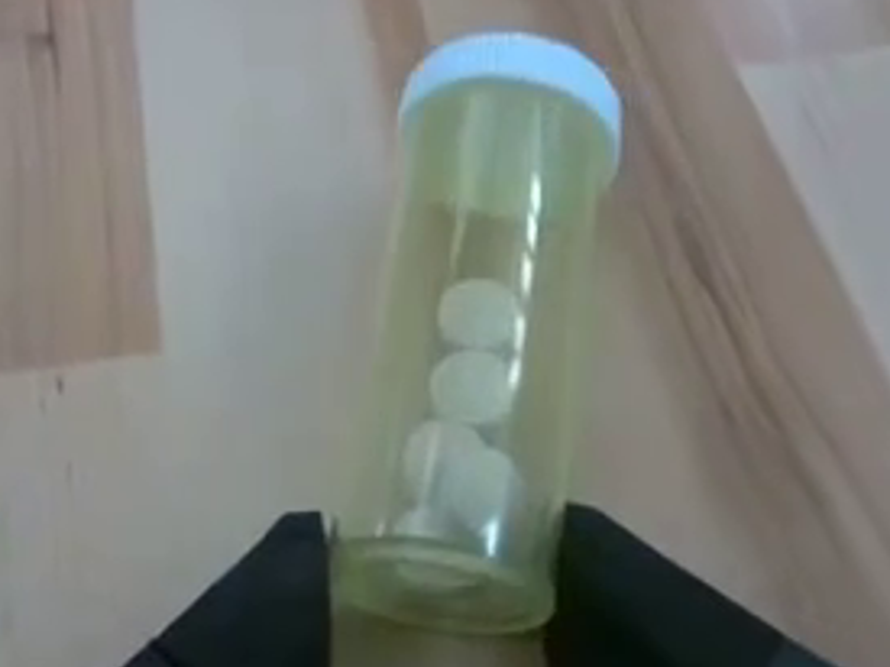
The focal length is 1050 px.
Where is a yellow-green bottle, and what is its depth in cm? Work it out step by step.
Position in the image: (483, 341)
Endpoints: (434, 625), (519, 33)
Size in pixels = √((519 - 434)² + (625 - 33)²) = 598 px
True size ≈ 6.5 cm
Depth = focal length · true size / size in pixels = 1050 · 6.5 / 598 = 11.4 cm
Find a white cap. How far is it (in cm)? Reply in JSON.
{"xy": [509, 59], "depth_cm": 11.5}
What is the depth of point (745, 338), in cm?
13.0
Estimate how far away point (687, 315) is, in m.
0.132
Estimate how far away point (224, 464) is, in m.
0.122
